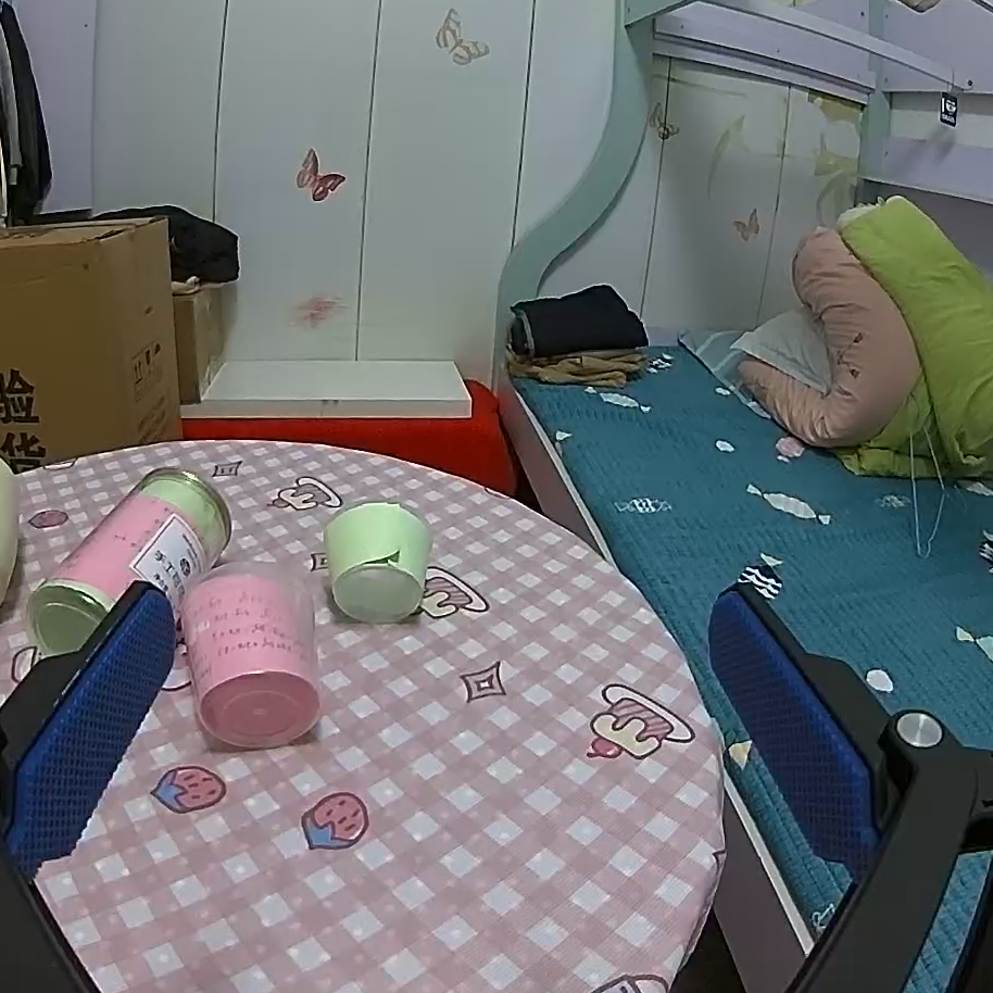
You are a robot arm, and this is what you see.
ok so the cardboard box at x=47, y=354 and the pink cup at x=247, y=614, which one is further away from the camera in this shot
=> As for the cardboard box at x=47, y=354 and the pink cup at x=247, y=614, the farther away is the cardboard box.
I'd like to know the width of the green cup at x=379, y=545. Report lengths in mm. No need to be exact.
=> Measured across, the green cup at x=379, y=545 comes to 55 millimeters.
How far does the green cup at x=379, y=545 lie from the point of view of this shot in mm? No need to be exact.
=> The scene depth at the green cup at x=379, y=545 is 352 millimeters.
